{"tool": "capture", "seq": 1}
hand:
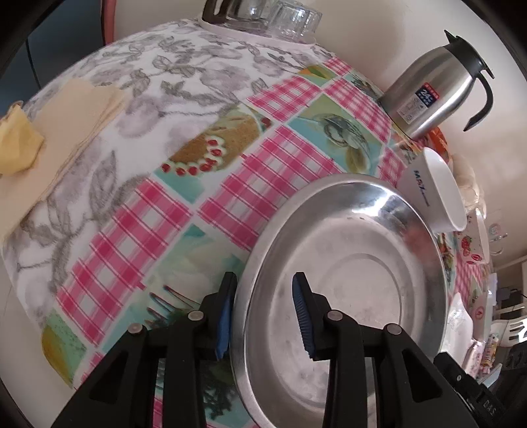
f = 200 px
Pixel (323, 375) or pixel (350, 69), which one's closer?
pixel (323, 375)
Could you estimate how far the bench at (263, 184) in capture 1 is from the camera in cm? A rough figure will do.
16
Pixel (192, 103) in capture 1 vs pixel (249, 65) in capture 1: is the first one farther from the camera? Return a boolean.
False
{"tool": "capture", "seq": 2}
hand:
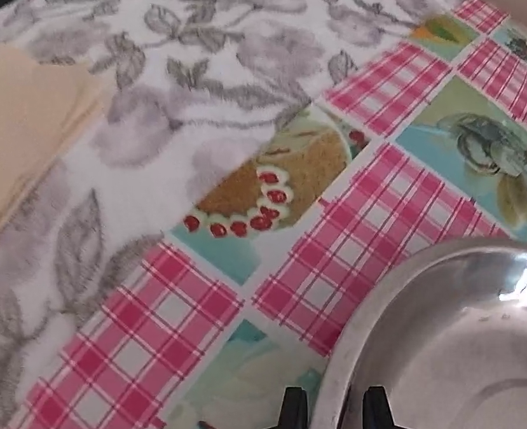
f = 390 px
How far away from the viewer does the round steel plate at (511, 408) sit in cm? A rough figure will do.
13
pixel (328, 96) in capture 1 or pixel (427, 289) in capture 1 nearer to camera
pixel (427, 289) in capture 1
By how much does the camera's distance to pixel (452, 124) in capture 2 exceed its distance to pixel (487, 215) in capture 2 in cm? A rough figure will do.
4
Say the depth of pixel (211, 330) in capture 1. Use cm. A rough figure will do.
7
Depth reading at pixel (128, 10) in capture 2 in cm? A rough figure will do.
28
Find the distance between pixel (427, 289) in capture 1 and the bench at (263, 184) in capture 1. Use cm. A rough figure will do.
22
